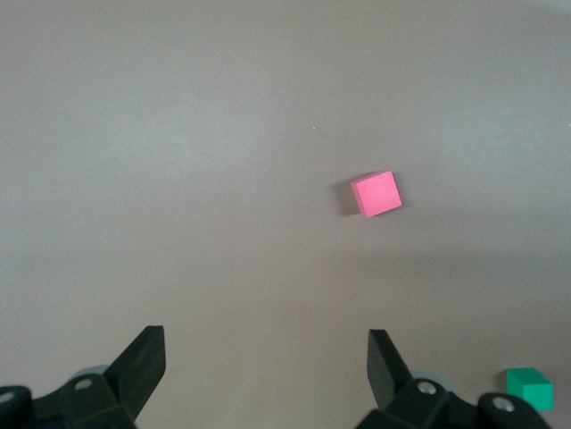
Point (49, 411) lies at roughly 10.2 centimeters from the camera.
The pink cube at (375, 193) lies at roughly 55.8 centimeters from the camera.
Point (202, 52) lies at roughly 59.3 centimeters from the camera.
Point (217, 250) lies at roughly 64.1 centimeters from the camera.
Point (407, 219) lies at roughly 61.7 centimeters from the camera.
Point (32, 150) lies at roughly 63.0 centimeters from the camera.
